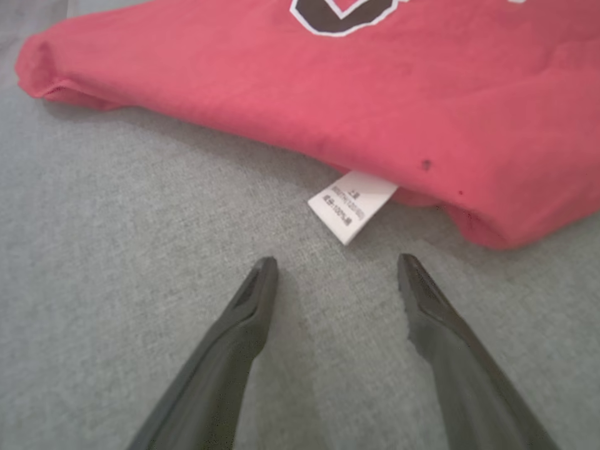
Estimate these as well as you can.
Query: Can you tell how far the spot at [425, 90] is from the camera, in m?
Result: 0.110
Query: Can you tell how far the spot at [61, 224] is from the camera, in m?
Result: 0.134
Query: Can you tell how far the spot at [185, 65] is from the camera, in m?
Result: 0.144
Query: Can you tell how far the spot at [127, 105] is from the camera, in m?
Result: 0.172
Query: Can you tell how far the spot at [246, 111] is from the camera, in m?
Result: 0.117
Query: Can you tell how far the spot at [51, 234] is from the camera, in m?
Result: 0.132
